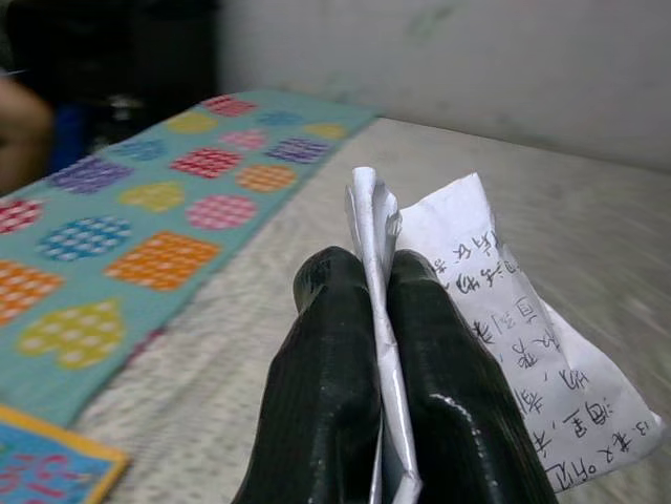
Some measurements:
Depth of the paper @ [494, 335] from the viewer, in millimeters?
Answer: Looks like 110 mm.
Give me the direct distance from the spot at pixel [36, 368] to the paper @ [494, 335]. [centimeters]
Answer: I get 56 cm.
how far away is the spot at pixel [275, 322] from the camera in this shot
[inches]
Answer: Maybe 23 in.
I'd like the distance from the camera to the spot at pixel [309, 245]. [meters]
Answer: It's roughly 0.74 m from the lens.
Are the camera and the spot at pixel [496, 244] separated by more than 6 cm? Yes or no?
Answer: Yes
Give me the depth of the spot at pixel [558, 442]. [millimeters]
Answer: The camera is 99 mm from the spot at pixel [558, 442].
